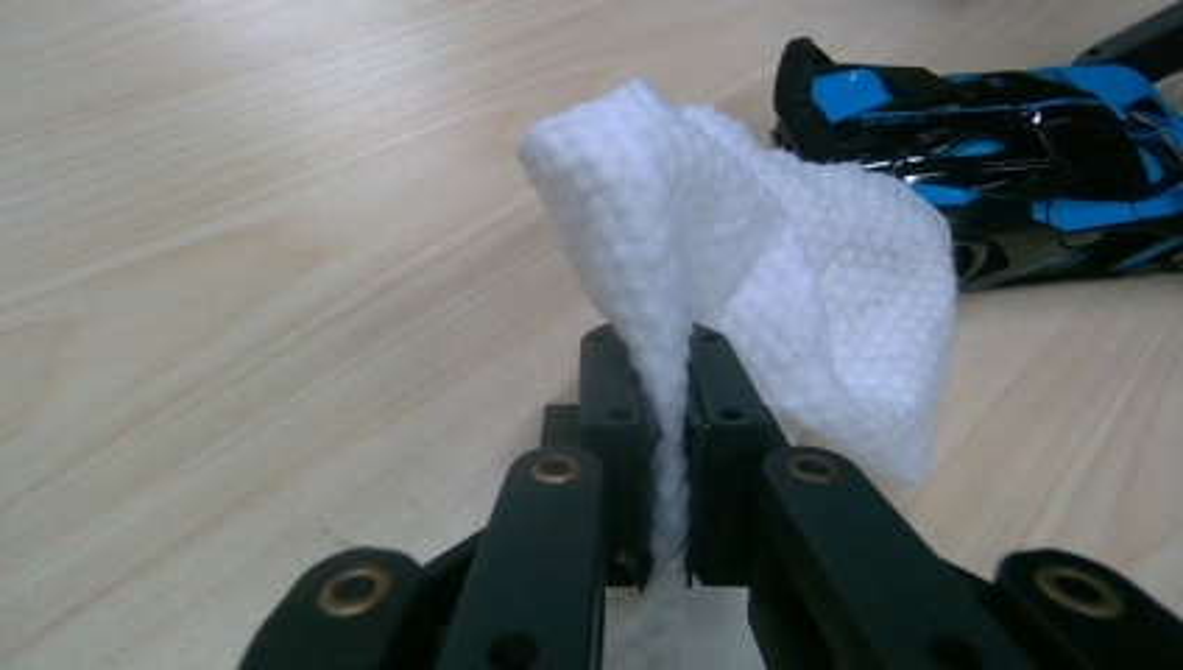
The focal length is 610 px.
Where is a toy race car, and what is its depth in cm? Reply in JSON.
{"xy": [1036, 152], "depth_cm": 14.9}
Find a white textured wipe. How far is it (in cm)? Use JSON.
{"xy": [740, 241], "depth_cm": 10.2}
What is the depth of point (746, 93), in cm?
20.0
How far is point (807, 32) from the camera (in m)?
0.225
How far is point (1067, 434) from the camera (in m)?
0.140
